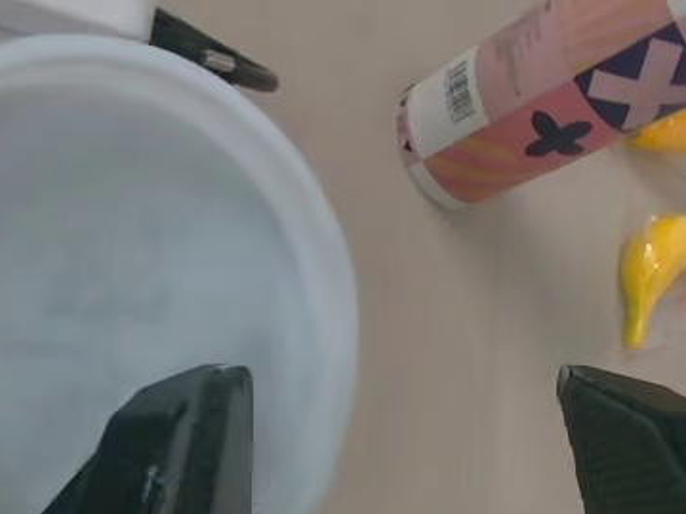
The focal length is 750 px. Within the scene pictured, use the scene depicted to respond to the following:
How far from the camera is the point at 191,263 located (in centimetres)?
11.0

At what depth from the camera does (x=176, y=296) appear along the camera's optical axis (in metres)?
0.110

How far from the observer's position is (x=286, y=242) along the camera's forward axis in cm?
10.7

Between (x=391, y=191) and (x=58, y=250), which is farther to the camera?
(x=391, y=191)

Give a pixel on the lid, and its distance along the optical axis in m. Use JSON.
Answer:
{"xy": [46, 299], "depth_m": 0.105}

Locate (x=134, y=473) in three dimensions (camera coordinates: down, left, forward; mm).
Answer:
(19, 19, 65)

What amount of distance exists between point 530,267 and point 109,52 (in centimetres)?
32.5

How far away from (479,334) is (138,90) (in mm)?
276

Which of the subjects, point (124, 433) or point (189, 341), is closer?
point (124, 433)

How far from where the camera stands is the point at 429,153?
0.342 meters

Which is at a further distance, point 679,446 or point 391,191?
point 391,191

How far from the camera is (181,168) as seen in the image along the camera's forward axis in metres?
0.103

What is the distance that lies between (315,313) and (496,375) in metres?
0.257

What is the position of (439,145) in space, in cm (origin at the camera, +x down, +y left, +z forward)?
(-4.9, -4.3, 33.8)

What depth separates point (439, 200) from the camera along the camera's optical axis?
14.00 inches

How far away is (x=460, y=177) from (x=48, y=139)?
0.864 feet

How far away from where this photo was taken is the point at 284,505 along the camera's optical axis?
102mm

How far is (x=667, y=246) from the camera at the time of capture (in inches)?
17.43
